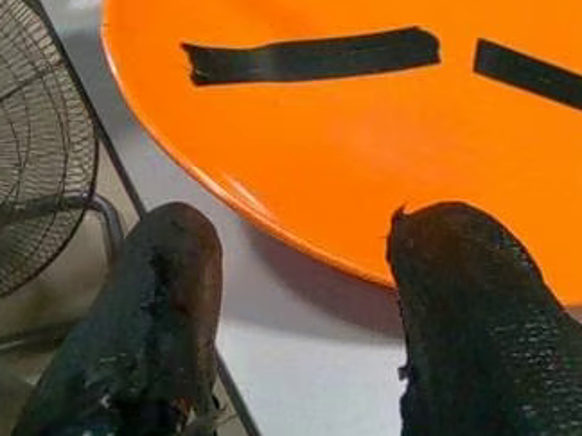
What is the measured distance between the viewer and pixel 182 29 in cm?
23.7

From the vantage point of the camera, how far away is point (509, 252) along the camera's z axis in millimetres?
83

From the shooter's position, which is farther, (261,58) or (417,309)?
(261,58)

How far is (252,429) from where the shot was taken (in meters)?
0.21

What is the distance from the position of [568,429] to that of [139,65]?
0.602 feet

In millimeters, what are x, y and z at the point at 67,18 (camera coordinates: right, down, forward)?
(-98, -87, 309)

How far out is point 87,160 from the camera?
0.85 metres

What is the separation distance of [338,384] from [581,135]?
121 mm

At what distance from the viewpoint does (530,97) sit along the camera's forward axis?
10.26 inches

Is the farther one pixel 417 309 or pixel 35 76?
pixel 35 76

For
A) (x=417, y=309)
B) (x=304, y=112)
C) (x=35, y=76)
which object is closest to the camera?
(x=417, y=309)

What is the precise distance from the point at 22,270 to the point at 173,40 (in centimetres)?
73.4

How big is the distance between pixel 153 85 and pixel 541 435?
178 millimetres

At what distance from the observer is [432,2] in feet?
0.91

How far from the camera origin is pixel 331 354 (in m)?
0.22

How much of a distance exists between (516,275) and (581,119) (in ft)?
0.66

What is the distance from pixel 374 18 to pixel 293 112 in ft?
0.19

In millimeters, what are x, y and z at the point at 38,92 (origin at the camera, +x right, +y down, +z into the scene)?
(-278, -138, 779)

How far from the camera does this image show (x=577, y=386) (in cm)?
6.4

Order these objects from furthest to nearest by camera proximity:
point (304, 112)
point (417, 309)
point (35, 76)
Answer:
point (35, 76)
point (304, 112)
point (417, 309)

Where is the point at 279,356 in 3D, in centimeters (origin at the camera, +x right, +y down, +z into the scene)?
(-0.4, 4.1, 22.0)

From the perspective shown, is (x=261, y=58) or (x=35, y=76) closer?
(x=261, y=58)

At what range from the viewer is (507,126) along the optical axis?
0.25m
